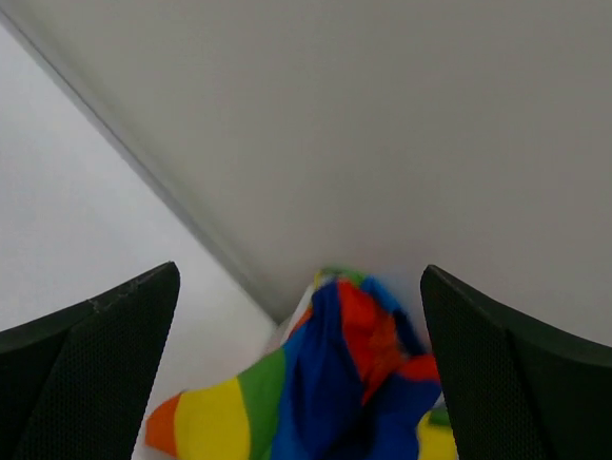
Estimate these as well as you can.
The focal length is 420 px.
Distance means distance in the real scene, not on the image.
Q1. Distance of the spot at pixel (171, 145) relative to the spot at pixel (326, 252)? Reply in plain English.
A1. A string stretched from the spot at pixel (326, 252) to the spot at pixel (171, 145) would measure 268 mm.

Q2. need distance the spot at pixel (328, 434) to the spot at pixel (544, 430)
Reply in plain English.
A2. Between the spot at pixel (328, 434) and the spot at pixel (544, 430), the distance is 512 mm.

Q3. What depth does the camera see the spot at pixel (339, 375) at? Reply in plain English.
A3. The z-distance from the camera to the spot at pixel (339, 375) is 559 mm.

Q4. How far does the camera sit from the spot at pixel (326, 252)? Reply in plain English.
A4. The distance from the camera to the spot at pixel (326, 252) is 593 mm.

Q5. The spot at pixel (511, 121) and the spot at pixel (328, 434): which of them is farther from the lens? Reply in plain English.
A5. Comparing the spot at pixel (511, 121) with the spot at pixel (328, 434), the object at greater depth is the spot at pixel (328, 434).

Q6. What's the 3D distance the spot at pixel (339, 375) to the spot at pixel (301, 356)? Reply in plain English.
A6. Between the spot at pixel (339, 375) and the spot at pixel (301, 356), the distance is 69 mm.

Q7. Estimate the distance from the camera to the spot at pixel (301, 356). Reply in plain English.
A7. The spot at pixel (301, 356) has a depth from the camera of 528 mm.

